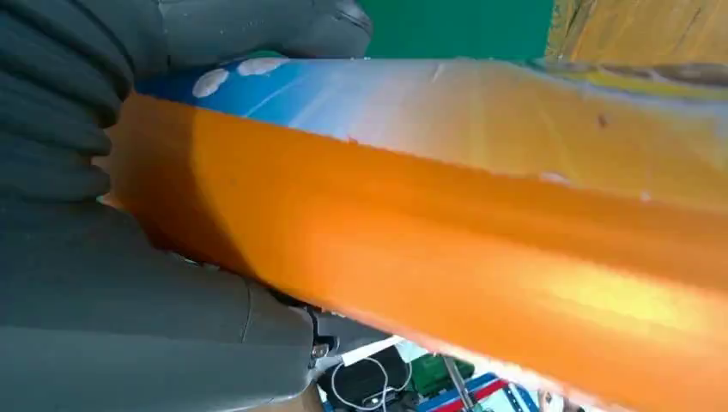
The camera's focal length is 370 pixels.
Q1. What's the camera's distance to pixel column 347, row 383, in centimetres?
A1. The range from the camera to pixel column 347, row 383 is 79.5 centimetres.

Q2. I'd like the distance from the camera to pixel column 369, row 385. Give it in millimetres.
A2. The estimated depth of pixel column 369, row 385 from the camera is 800 millimetres.

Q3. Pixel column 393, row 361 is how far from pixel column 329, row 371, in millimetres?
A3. The segment joining pixel column 329, row 371 and pixel column 393, row 361 has a length of 143 millimetres.

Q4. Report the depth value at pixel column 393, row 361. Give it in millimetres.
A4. Pixel column 393, row 361 appears at a camera distance of 823 millimetres.

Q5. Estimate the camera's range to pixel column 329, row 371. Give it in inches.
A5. The depth of pixel column 329, row 371 is 31.9 inches.

